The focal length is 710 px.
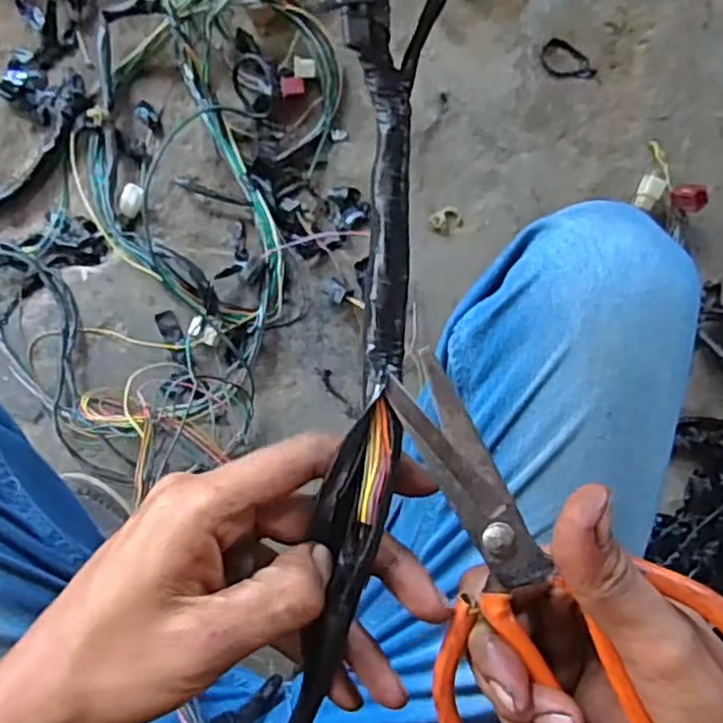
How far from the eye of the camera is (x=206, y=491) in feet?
0.77

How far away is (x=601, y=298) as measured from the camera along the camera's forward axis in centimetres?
35.0

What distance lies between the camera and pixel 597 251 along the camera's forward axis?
1.160 ft

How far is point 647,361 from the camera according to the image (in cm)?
35.2

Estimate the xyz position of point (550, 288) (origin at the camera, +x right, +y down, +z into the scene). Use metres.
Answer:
(0.093, -0.032, 0.358)

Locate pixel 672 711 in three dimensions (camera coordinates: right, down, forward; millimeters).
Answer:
(104, 117, 219)

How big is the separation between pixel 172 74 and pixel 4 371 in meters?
0.32

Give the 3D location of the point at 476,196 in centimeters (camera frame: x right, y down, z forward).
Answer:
(11.4, -15.3, 73.5)

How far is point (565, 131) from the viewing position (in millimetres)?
742

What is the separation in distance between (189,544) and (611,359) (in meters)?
0.23

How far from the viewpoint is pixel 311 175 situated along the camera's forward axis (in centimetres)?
72.0

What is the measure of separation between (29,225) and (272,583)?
0.60 m

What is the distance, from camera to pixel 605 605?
214 millimetres

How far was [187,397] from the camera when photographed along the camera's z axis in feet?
2.22

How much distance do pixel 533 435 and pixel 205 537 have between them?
19.5 centimetres

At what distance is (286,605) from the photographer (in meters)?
0.22

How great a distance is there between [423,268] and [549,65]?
230 mm

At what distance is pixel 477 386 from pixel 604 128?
46.9 centimetres
